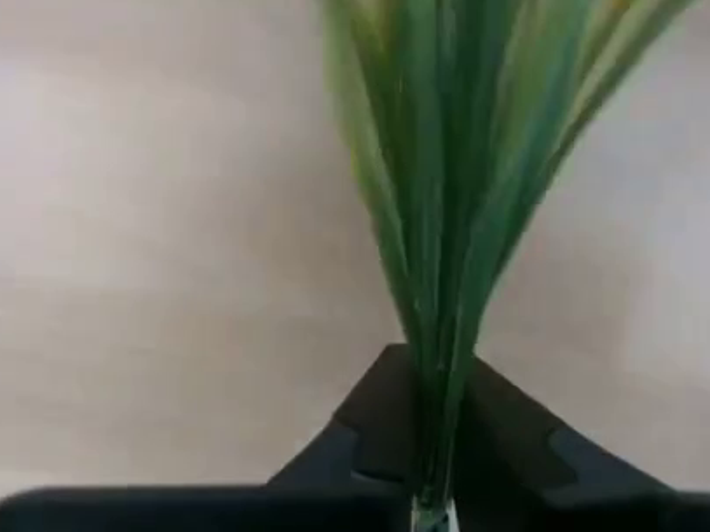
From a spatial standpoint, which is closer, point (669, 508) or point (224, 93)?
point (669, 508)

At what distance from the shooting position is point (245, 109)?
124 mm

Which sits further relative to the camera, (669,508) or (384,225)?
(384,225)

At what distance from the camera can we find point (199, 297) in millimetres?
130

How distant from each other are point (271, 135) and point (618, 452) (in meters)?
0.109

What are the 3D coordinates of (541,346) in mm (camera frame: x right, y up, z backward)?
(43, -19, -128)

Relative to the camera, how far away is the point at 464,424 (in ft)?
0.269

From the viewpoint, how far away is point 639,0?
0.118 m

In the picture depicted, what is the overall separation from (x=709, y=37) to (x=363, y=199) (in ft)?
0.268

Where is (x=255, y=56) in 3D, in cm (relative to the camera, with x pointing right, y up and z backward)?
(-2.1, 4.5, -12.2)

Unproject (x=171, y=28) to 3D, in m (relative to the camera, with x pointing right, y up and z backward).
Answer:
(-0.039, 0.050, -0.122)

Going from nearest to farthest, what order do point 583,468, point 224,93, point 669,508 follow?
1. point 669,508
2. point 583,468
3. point 224,93

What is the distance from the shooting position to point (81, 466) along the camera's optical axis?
0.450 feet

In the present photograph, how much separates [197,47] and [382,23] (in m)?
0.040

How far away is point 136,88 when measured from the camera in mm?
124

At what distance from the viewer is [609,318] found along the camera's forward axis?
0.415 ft

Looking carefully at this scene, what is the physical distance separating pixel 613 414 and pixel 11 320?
0.141 meters

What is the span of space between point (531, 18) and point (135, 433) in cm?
12.9

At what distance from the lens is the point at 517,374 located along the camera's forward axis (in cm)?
12.9

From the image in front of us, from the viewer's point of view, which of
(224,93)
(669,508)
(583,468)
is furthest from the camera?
(224,93)

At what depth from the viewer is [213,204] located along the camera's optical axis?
12.7 cm

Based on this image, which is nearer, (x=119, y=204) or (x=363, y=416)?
(x=363, y=416)
